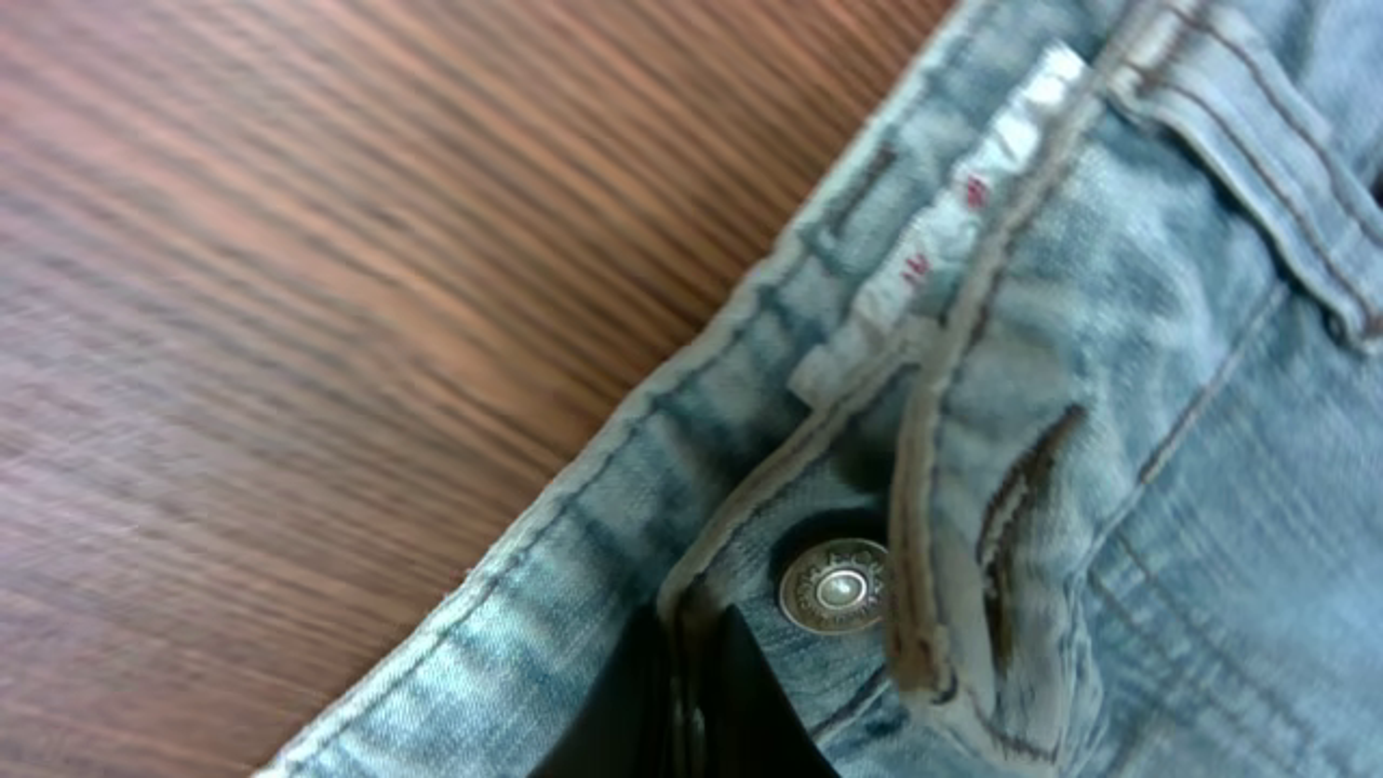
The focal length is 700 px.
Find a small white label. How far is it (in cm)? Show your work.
Position in the image: (934, 247)
Edge pixels: (810, 405), (1079, 59)
Apparent size = √((1079 − 810)² + (405 − 59)²) = 438 px
Physical size ≈ 5.7 cm
Depth = focal length × physical size / apparent size = 700 × 5.7 / 438 = 9.1 cm
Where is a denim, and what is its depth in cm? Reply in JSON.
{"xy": [1096, 435], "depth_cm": 10.5}
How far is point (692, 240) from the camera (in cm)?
8.6
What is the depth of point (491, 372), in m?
0.09
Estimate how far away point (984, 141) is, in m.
0.09
